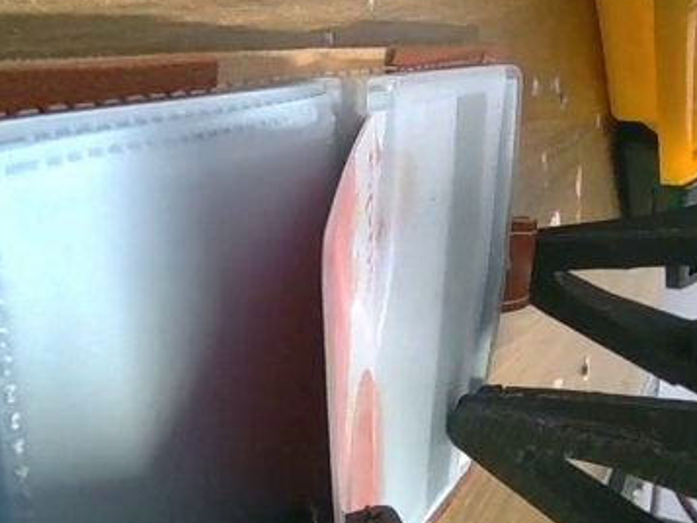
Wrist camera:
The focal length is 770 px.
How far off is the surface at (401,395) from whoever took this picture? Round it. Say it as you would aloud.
Thirteen centimetres.
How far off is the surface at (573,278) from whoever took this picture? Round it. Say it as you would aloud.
Twenty centimetres.
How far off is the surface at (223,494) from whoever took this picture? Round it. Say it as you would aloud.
Nine centimetres.
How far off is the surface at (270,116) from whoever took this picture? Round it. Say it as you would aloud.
Nine centimetres.
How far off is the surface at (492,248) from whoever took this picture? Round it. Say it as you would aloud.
Sixteen centimetres.
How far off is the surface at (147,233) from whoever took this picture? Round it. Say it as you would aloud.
Seven centimetres.
